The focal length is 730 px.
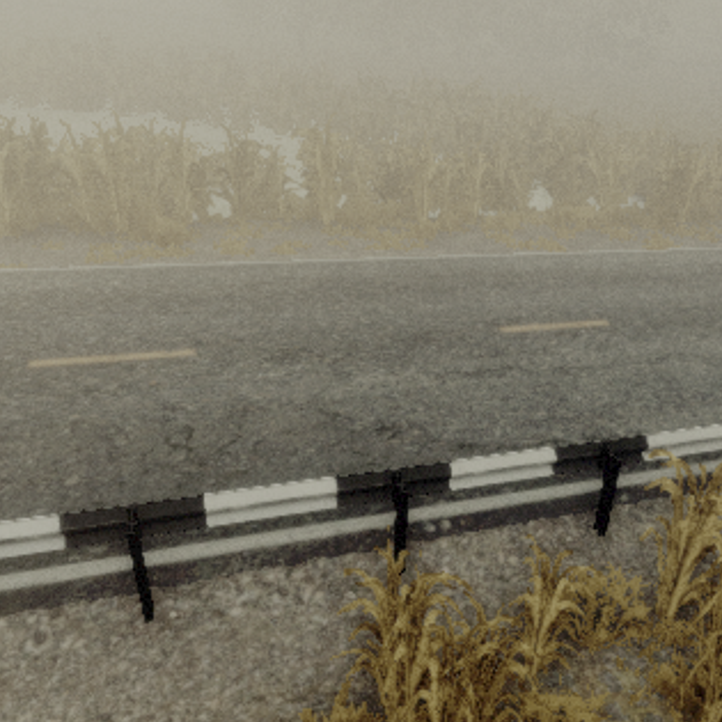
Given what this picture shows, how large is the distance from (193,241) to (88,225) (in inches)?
75.7

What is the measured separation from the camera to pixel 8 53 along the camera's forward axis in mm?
27923

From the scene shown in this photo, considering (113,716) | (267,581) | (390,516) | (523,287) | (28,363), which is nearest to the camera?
(113,716)

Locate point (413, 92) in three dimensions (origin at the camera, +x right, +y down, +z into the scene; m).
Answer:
(1.90, -8.58, 24.65)

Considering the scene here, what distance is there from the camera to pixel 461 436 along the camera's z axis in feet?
26.2

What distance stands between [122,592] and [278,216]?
436 inches

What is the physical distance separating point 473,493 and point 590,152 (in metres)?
13.8

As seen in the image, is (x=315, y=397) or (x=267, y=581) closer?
(x=267, y=581)

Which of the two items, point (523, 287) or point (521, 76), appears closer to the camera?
point (523, 287)

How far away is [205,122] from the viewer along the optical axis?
85.1ft

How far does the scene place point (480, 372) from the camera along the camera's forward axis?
365 inches

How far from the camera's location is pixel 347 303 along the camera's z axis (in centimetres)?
1126

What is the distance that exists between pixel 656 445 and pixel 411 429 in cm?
268

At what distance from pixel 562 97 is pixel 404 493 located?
3462cm

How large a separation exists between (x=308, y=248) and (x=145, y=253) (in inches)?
108

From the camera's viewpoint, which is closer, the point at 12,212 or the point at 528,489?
the point at 528,489

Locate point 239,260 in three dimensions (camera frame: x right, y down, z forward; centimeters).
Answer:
(-198, -170, 1364)

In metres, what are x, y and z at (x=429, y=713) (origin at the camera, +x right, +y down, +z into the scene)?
(0.41, 2.09, 4.17)

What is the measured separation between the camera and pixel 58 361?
9.43 metres

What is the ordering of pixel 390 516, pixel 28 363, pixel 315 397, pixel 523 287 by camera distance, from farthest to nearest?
pixel 523 287
pixel 28 363
pixel 315 397
pixel 390 516

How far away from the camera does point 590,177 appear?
19790mm

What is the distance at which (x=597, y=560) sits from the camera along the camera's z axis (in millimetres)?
6442
